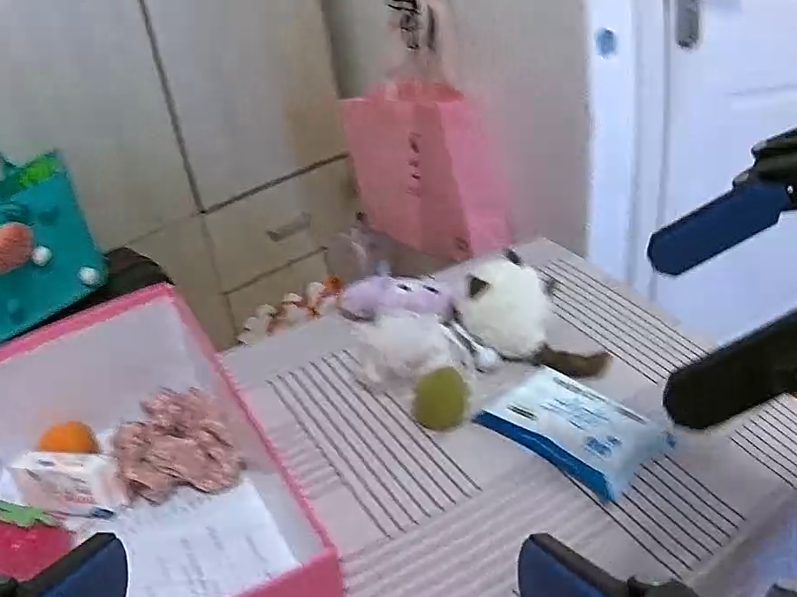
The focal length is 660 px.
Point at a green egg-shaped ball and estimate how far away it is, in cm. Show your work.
Pixel: (442, 394)
Edges: (440, 368), (440, 431)
Apparent size = 431 - 368 = 63 px
Physical size ~ 4.6 cm
Depth = focal length * physical size / apparent size = 660 * 4.6 / 63 = 48.2 cm
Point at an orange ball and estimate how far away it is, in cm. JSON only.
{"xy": [64, 437], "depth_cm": 47.5}
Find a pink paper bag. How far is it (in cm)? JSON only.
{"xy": [422, 158], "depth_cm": 97.4}
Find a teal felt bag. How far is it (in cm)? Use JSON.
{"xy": [0, 258], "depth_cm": 84.3}
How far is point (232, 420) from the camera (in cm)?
41.9
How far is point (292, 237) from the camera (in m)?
1.37
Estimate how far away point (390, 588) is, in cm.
37.9
